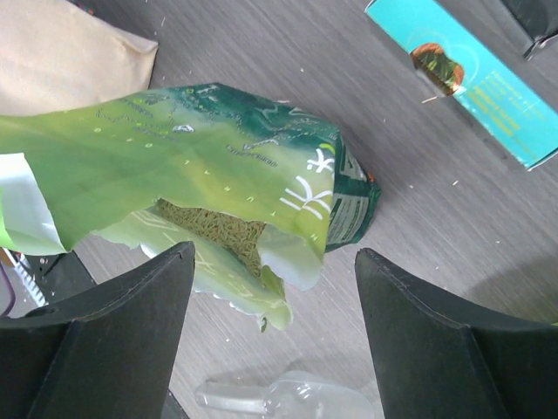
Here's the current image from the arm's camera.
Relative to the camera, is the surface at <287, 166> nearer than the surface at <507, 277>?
Yes.
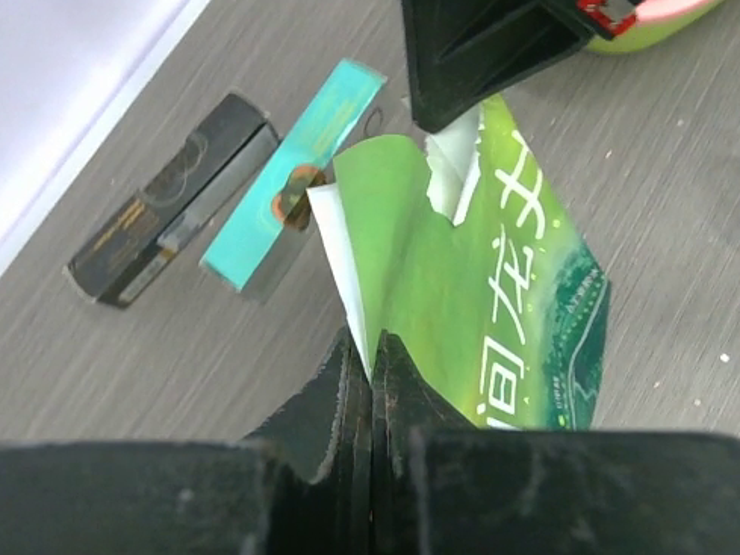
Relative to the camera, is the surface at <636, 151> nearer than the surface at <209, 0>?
Yes.
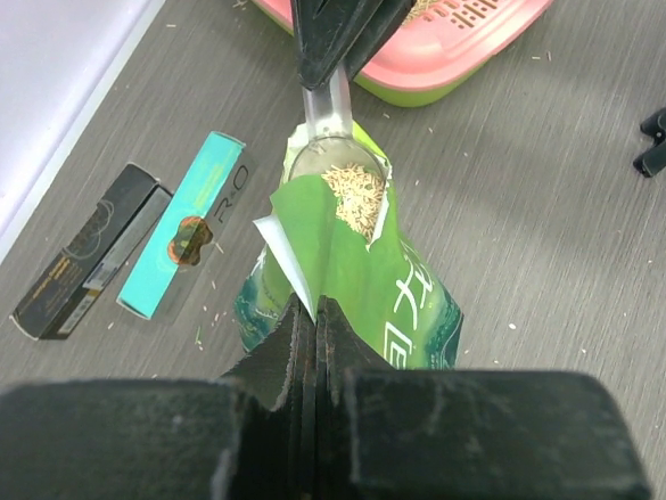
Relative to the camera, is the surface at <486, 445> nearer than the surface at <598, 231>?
Yes.
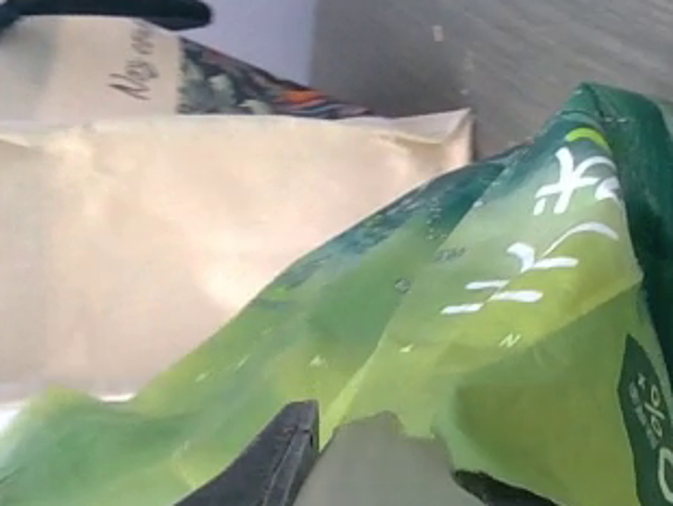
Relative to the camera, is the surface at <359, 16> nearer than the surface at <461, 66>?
No.
